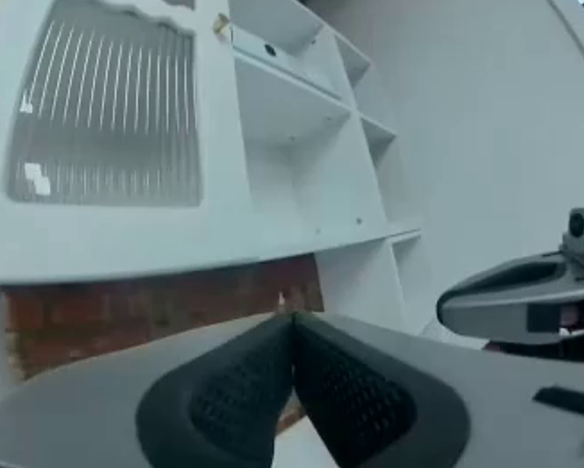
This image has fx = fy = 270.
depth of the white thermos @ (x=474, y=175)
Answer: not visible
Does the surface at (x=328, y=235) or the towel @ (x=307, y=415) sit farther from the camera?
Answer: no towel in this image
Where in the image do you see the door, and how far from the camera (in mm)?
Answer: (x=106, y=106), 222 millimetres
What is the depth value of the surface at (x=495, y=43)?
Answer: 710 millimetres
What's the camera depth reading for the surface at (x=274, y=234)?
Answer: 724 millimetres
